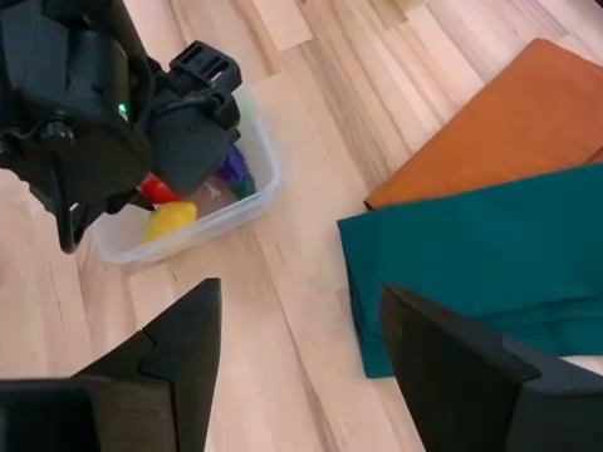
**Question:** Can you tell which is nearer the fingertips, the dark green cloth at (530, 251) or the orange cloth at (555, 118)? Answer in JSON.
**Answer:** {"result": "dark green cloth"}

